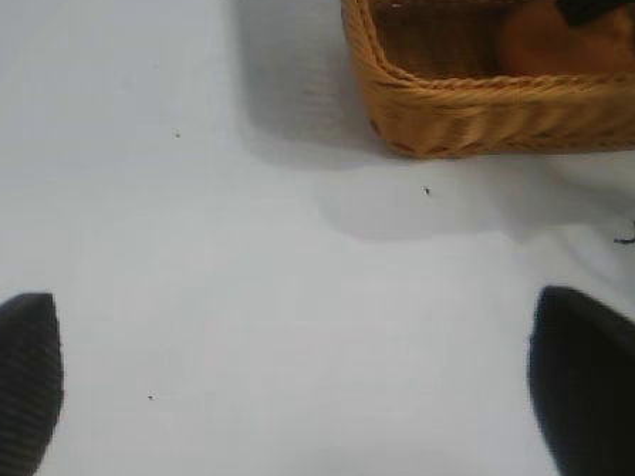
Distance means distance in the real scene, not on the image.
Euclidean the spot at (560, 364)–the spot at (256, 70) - 0.436 m
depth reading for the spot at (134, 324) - 0.395 m
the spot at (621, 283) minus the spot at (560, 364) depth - 0.326 m
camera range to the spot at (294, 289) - 0.416 m
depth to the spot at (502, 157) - 0.485 m
